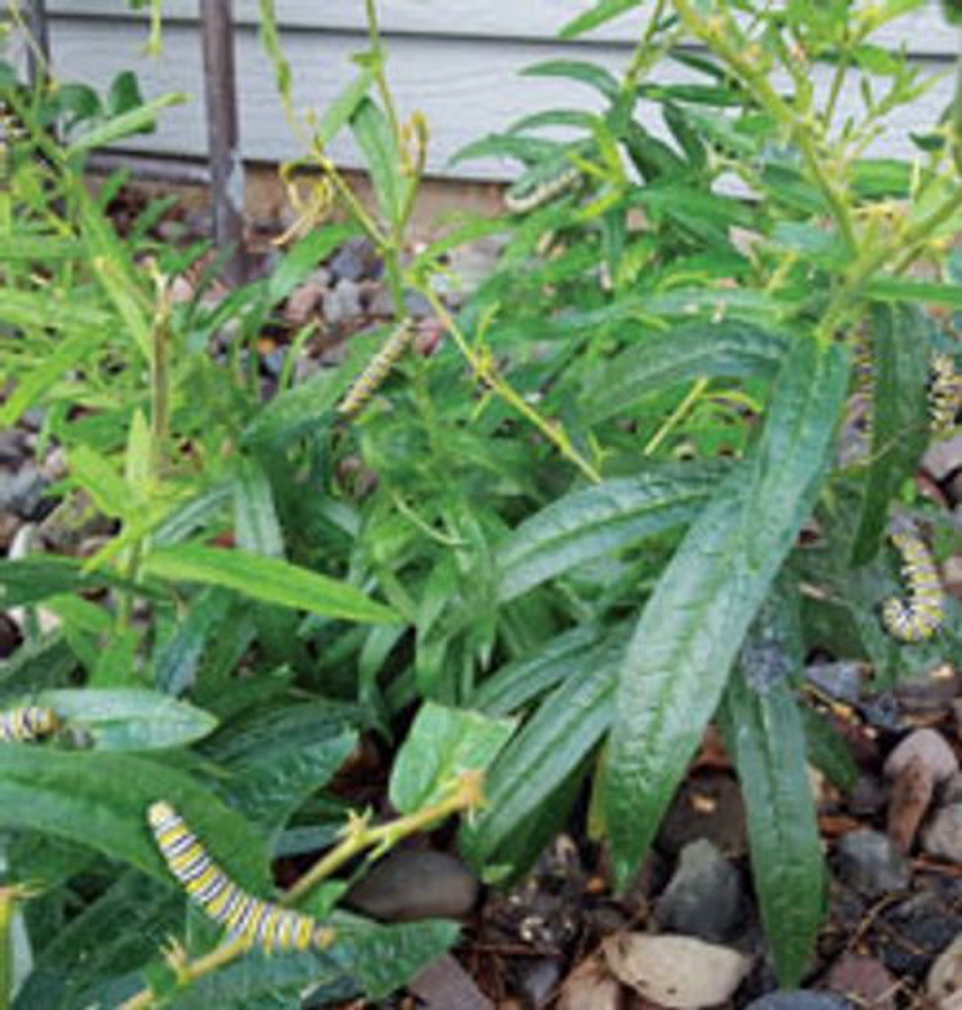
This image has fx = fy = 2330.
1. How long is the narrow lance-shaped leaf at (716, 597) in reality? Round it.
14cm
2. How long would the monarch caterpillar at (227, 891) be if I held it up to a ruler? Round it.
4cm
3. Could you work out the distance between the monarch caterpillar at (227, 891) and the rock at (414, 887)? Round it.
23cm
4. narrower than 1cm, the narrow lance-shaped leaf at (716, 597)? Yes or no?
No
